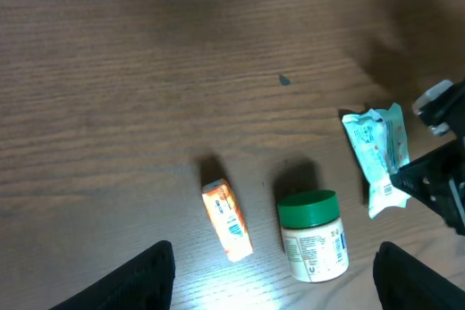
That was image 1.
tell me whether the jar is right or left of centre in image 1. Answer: right
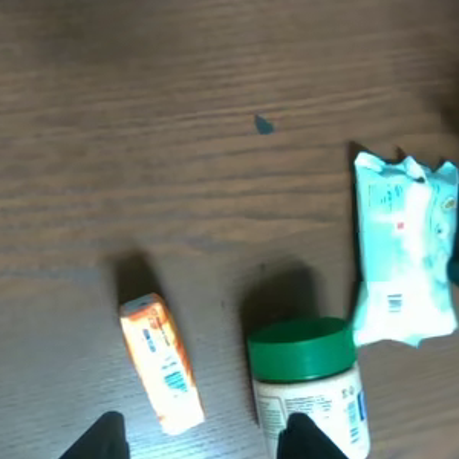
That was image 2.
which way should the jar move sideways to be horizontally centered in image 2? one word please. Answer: left
